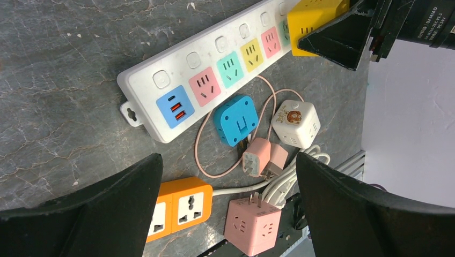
where's the yellow cube adapter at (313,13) relative to the fingertips? xyz in inches, axes x right, y down, z forward
[3.9, -6.1, 4.8]

Relative to the gripper's fingertips, what are the x, y and z of the white power strip? Camera axes x right, y down, z forward; units inches.
[-2.1, -2.4, 3.2]

